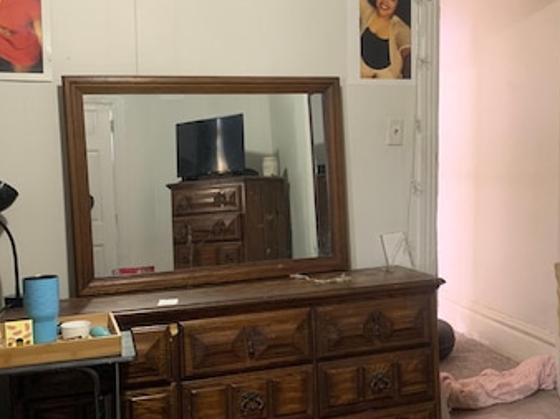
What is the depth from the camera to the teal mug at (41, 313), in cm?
244.3
